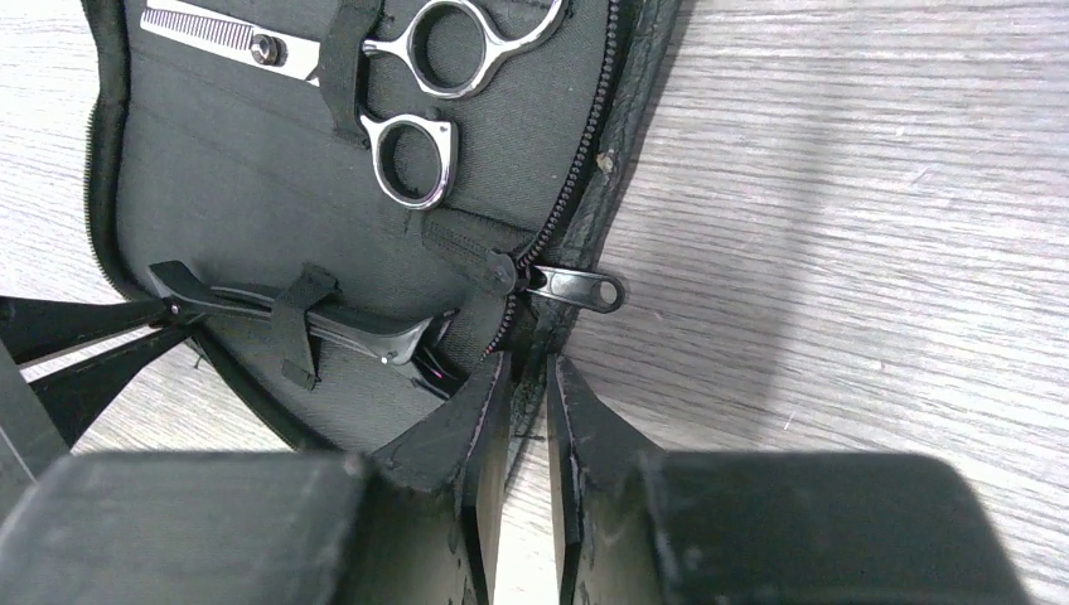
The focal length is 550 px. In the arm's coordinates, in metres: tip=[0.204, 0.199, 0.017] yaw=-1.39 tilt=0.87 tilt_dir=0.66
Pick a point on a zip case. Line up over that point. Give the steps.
Zip case: pixel (351, 295)
Going straight down, the gripper lands at: (531, 363)
Gap right in the image ≈ -0.066 m
Gap up in the image ≈ 0.015 m
Image right, in the arm's axes = (cos(yaw), sin(yaw)) = (cos(-1.39), sin(-1.39)) = (0.180, -0.984)
Image up, in the arm's axes = (-sin(yaw), cos(yaw)) = (0.984, 0.180)
Move = gap right × image right + gap up × image up = -0.066 × (0.180, -0.984) + 0.015 × (0.984, 0.180) = (0.003, 0.068) m
Goal = tip + move = (0.204, 0.199) + (0.003, 0.068) = (0.207, 0.267) m
Distance to move = √(0.003² + 0.068²) = 0.068 m
Lined up before the move (within 0.02 m)? 0.068 ≥ 0.02, so no
